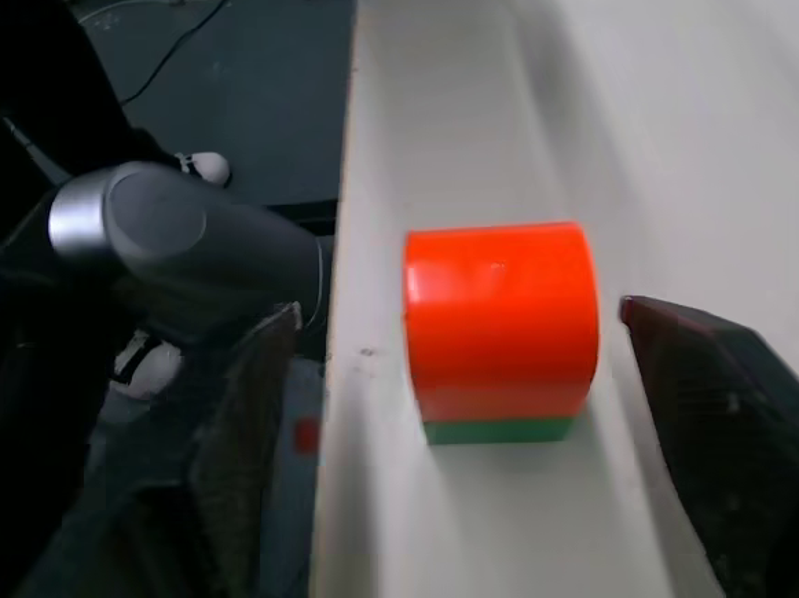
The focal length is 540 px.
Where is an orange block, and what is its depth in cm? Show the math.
Pixel: (501, 316)
Endpoints: (405, 329), (597, 317)
Size in the image = sqrt((597 - 405)^2 + (329 - 317)^2) = 192 px
Actual size ≈ 3.0 cm
Distance = focal length * actual size / size in the image = 540 * 3.0 / 192 = 8.4 cm
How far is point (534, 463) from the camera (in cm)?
12.0
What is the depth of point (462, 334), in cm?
8.8
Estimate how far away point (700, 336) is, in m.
0.08
